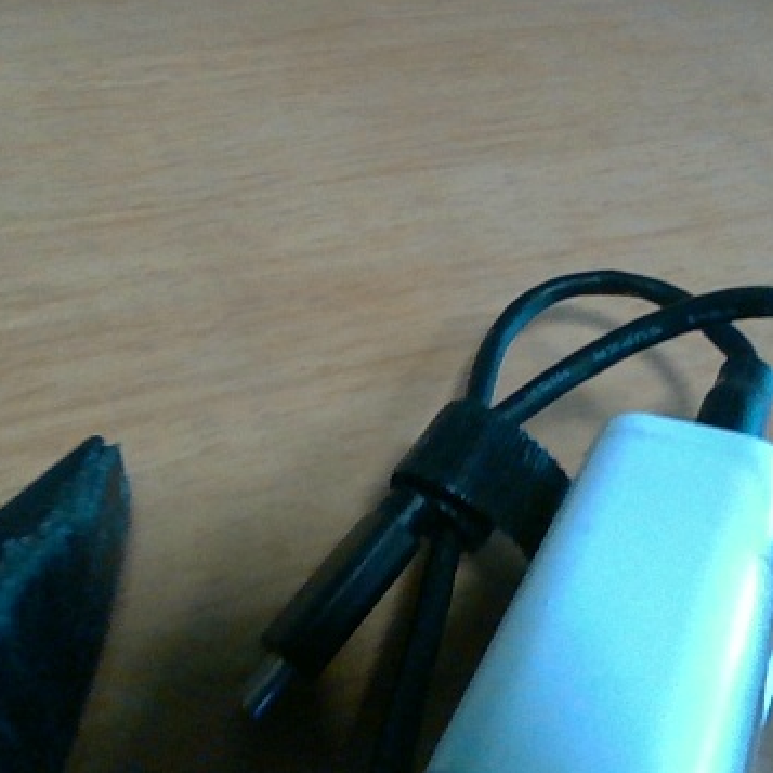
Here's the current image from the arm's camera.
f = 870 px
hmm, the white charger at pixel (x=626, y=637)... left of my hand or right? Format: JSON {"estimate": "right"}
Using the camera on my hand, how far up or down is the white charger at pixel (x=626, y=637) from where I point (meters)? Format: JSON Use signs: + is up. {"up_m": -0.004}
